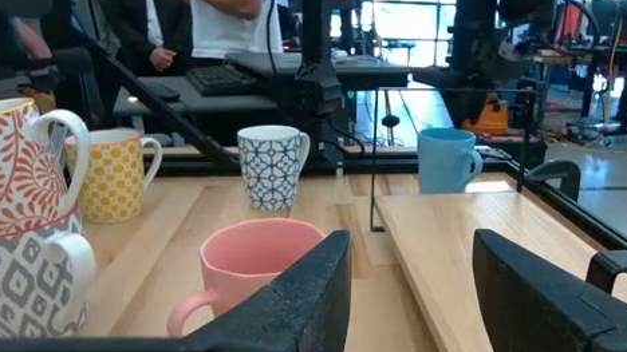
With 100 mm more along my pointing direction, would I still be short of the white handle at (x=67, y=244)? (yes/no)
Yes

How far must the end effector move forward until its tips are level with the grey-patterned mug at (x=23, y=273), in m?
0.161 m in the pointing direction.

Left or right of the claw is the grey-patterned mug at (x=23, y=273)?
For the grey-patterned mug at (x=23, y=273), it's left.

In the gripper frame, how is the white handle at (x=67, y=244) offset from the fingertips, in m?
Move 0.235 m to the left, 0.104 m down and 0.174 m forward.

